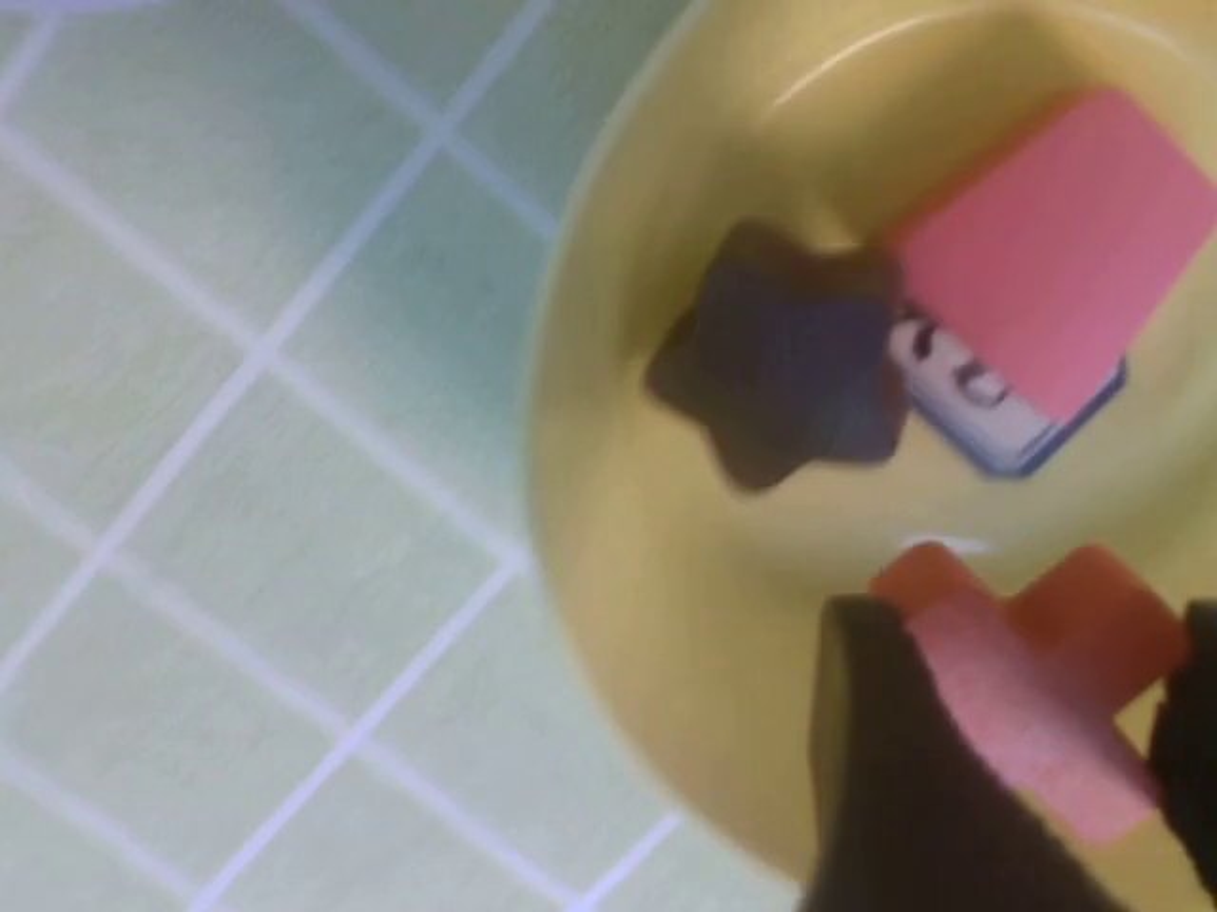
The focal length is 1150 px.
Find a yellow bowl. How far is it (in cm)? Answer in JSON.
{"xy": [812, 114], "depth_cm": 15.8}
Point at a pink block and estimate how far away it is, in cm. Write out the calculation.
Location: (1046, 265)
Endpoints: (990, 169), (1150, 315)
Size in pixels = √((1150 − 990)² + (315 − 169)²) = 217 px
Real size ≈ 2.8 cm
Depth = focal length × real size / size in pixels = 1150 × 2.8 / 217 = 14.8 cm
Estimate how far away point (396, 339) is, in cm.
17.3
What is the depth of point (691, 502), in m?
0.169
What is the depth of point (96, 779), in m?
0.194
